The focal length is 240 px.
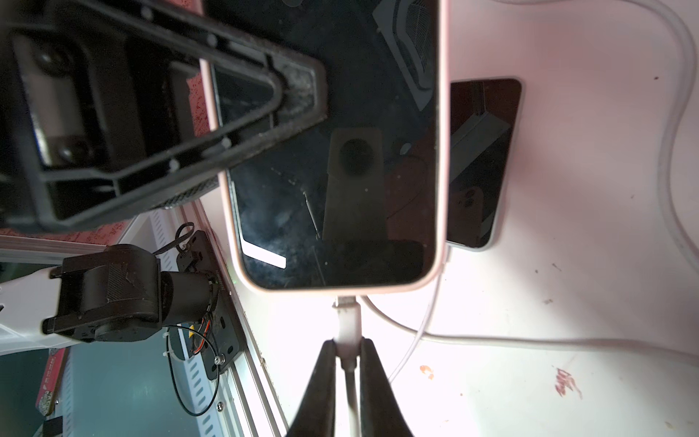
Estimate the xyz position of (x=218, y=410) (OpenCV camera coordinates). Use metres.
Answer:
(-0.156, 0.228, 0.303)

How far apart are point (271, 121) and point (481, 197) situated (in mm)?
196

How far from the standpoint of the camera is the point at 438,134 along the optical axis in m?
0.076

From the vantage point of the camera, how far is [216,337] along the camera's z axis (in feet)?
1.062

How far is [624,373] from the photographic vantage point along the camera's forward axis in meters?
0.157

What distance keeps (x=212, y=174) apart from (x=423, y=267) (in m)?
0.075

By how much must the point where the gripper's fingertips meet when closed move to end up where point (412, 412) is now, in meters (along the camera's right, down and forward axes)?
(0.057, 0.107, 0.114)

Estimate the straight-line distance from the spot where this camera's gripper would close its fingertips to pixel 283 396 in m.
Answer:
0.235

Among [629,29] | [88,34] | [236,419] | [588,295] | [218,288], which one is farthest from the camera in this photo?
[218,288]

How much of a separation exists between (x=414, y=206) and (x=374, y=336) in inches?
7.61

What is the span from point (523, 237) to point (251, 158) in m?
0.214

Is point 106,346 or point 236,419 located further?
point 106,346

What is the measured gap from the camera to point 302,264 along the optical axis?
87mm

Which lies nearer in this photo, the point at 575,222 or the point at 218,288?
the point at 575,222

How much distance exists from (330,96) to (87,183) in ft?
0.230

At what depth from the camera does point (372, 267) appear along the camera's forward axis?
0.280 ft

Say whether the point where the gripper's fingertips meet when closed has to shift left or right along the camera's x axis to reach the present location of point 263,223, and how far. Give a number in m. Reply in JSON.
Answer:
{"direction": "left", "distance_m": 0.029}

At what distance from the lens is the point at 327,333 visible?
26.3 centimetres

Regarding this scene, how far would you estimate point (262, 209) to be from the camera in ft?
0.276

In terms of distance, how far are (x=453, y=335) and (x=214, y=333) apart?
29.7 cm

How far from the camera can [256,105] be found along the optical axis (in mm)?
76

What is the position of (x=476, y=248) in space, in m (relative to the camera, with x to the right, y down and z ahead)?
(0.109, 0.027, 0.204)

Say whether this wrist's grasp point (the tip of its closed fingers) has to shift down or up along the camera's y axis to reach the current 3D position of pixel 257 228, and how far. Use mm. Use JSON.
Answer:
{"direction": "up", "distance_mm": 46}

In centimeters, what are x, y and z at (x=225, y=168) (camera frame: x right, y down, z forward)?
(-3.7, -1.3, 7.7)

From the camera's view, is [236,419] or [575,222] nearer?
[575,222]

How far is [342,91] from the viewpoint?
0.248 ft

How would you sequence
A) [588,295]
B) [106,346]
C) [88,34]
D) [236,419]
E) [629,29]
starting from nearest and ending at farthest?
1. [88,34]
2. [588,295]
3. [629,29]
4. [236,419]
5. [106,346]
